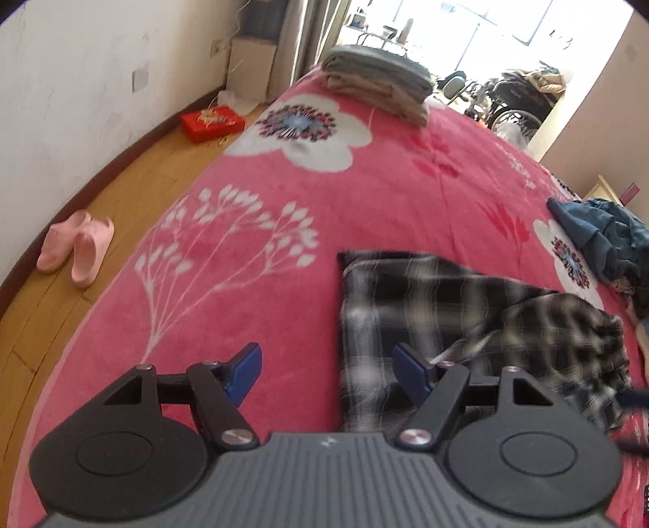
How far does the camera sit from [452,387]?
0.083 m

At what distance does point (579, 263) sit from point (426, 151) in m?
0.427

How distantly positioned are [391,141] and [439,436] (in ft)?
1.632

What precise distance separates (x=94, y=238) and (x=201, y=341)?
75.4 cm

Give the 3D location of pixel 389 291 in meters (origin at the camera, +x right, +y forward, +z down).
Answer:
(0.056, 0.273, 0.011)

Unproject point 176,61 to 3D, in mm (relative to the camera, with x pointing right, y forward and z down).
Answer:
(-612, 870, -874)

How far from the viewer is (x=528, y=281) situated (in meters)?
0.379

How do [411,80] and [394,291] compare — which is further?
[411,80]

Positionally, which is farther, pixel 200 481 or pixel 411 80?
pixel 411 80

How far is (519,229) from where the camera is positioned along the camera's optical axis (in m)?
0.456

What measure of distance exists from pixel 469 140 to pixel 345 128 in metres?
0.363

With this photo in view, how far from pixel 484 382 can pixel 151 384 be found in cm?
10.3

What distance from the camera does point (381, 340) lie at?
0.246 metres

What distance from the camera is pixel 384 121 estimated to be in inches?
20.25

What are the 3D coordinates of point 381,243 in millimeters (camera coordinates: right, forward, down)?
(57, 322, -39)

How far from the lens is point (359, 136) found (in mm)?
449

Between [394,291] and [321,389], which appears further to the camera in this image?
[394,291]

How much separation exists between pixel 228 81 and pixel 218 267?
1.537 metres

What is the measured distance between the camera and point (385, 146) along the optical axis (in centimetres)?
45.4

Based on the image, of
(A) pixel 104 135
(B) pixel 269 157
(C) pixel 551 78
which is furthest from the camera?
(C) pixel 551 78

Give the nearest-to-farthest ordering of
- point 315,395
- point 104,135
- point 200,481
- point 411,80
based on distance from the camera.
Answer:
1. point 200,481
2. point 315,395
3. point 411,80
4. point 104,135

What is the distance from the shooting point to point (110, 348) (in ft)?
0.618

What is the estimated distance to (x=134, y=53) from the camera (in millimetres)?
643
